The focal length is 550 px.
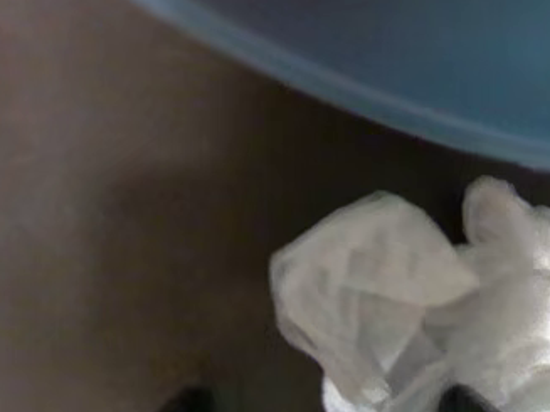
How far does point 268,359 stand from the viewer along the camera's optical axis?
0.316 feet

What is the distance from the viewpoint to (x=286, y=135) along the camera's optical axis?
9.6 centimetres

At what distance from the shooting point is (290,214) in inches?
3.77

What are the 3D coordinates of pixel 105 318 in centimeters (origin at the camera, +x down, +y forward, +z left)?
(2.0, 9.8, 2.9)

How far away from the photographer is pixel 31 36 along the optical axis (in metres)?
0.10

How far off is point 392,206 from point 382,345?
0.077 ft

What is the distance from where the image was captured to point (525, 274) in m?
0.09

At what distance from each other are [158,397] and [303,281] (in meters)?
0.03

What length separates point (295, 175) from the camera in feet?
0.31

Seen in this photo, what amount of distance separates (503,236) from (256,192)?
0.140 feet

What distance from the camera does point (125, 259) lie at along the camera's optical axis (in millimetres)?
97

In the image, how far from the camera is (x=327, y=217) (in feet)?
0.31

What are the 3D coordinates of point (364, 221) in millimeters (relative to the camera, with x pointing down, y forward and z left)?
(3, 92, -15)

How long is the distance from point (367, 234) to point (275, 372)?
0.03 metres

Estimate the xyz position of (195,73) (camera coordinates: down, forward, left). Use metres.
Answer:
(-0.023, 0.096, 0.013)

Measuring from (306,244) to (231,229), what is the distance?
1.4 centimetres

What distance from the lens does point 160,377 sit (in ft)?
0.32

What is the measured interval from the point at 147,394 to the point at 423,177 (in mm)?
62
